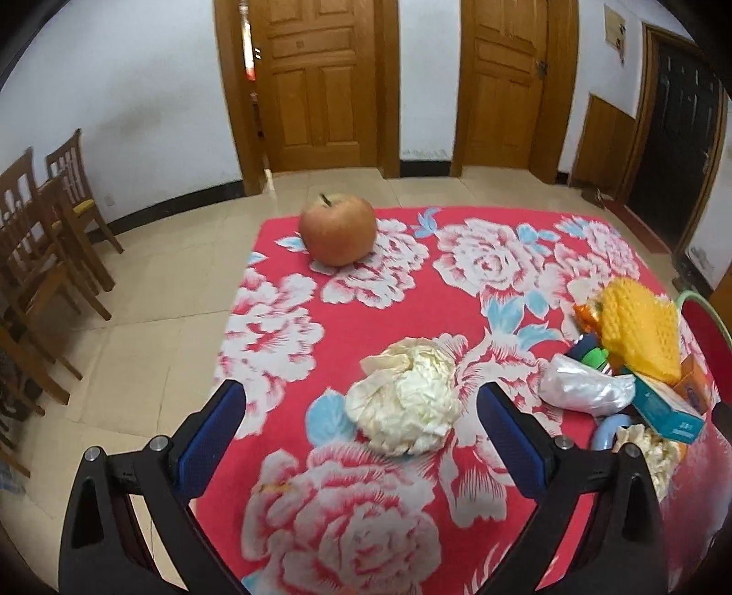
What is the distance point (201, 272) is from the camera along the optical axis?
3.741 ft

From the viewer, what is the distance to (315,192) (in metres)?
1.584

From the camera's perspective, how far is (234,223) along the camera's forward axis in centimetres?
140.6

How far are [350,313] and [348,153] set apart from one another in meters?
1.819

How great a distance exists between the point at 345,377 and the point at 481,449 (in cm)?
10.1

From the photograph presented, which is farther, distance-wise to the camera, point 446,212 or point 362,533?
point 446,212

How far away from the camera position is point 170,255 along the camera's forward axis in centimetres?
125.4

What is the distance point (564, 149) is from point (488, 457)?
2431 millimetres

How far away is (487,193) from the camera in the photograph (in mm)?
1559

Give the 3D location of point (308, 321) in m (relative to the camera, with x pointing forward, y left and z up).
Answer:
(0.217, 0.042, -0.015)

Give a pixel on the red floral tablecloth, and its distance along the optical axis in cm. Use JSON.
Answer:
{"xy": [366, 330], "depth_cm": 21.0}

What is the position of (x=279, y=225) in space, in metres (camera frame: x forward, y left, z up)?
(0.319, 0.099, 0.092)

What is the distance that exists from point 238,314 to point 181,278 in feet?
3.855

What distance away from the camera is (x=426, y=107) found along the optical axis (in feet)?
4.391

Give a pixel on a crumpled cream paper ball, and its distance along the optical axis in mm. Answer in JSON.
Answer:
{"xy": [405, 401], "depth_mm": 122}

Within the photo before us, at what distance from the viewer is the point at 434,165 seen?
1.633m

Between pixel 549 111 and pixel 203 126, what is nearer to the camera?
pixel 203 126

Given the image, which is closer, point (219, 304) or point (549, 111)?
point (219, 304)

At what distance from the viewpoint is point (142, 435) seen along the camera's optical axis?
2.057 feet
